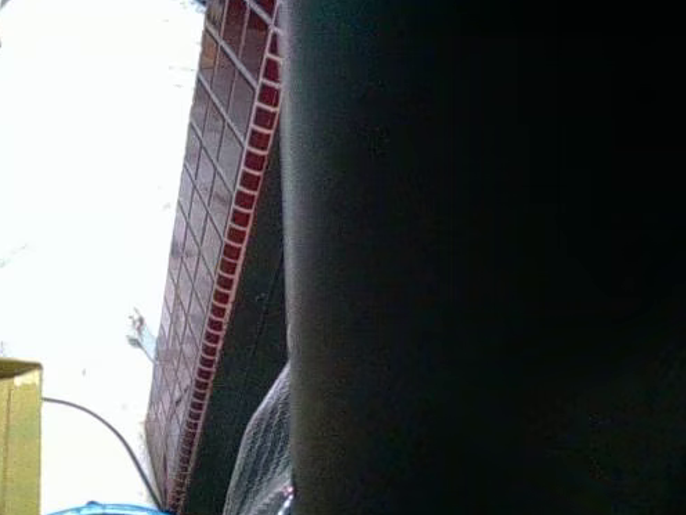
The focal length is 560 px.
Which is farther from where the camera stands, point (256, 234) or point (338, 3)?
point (256, 234)

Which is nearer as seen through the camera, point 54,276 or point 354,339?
point 354,339

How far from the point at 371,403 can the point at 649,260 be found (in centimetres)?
3.2

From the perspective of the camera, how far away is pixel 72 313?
1.025m

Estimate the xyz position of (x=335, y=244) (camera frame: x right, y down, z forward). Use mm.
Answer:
(-1, -1, 61)

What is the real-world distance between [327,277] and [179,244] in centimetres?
60.1

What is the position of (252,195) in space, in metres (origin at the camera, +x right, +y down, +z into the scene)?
(-0.073, -0.050, 0.458)

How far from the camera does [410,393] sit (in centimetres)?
6.0

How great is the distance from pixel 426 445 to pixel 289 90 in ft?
0.139

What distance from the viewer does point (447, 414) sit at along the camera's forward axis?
0.195ft

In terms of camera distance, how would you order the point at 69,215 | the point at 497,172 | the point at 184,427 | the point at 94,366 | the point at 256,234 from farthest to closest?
the point at 69,215, the point at 94,366, the point at 184,427, the point at 256,234, the point at 497,172

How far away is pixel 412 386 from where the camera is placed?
0.060 metres

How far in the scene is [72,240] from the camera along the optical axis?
46.25 inches

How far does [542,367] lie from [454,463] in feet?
0.050

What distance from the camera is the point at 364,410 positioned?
6.4cm

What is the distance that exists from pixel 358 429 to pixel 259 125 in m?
0.380

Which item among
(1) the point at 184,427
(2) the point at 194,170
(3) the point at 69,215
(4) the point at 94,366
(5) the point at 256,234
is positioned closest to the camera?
(5) the point at 256,234

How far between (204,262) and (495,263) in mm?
516

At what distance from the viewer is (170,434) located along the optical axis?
28.55 inches

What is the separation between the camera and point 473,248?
0.053 m

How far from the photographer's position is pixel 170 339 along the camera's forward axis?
695 mm

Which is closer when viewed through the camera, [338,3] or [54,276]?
[338,3]

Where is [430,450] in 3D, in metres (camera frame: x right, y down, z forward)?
(0.010, 0.021, 0.062)
